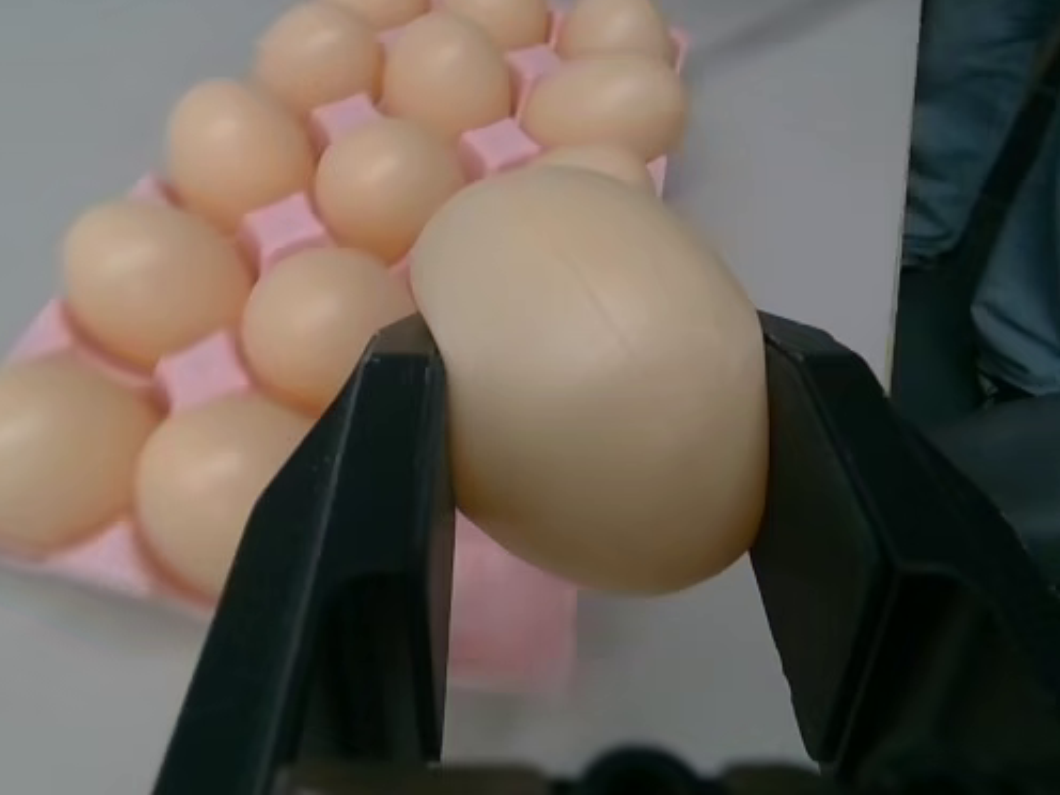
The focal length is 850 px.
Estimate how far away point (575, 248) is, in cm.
8.5
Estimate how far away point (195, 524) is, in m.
0.152
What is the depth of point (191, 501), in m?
0.152
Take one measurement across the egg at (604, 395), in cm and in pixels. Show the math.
Actual size ≈ 4.6 cm
Opposite edges: (557, 170), (646, 592)
Size in pixels = √((646 − 557)² + (592 − 170)²) = 431 px
